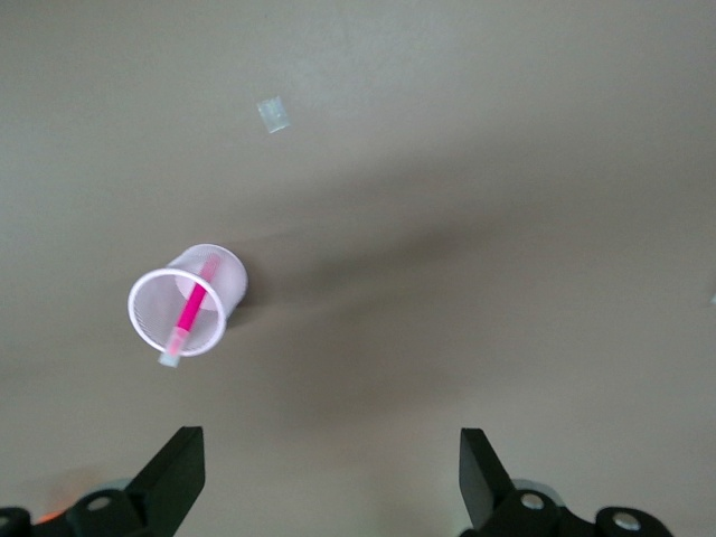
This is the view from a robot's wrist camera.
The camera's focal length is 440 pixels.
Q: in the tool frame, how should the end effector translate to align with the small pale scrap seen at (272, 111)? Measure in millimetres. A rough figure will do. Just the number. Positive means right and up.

(-80, 200)

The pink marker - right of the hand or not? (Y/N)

N.

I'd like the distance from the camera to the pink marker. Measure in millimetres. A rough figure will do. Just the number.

414

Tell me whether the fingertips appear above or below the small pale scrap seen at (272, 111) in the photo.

Below.

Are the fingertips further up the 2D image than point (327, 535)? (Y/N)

Y.

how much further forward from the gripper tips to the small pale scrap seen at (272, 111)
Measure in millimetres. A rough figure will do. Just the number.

287

